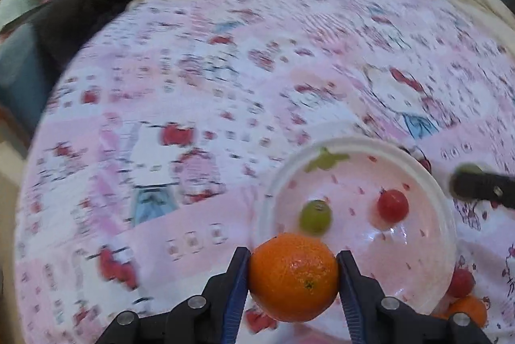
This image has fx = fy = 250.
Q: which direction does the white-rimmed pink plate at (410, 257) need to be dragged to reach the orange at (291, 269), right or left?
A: Left.
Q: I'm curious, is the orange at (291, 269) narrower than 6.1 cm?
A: Yes.
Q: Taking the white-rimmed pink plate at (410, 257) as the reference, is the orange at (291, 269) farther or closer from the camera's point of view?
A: Closer.
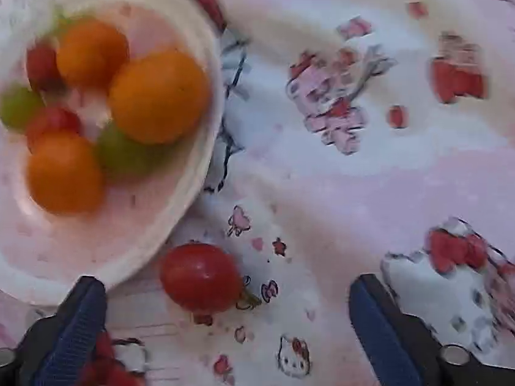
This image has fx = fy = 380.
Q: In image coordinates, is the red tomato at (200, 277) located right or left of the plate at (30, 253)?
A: Right.
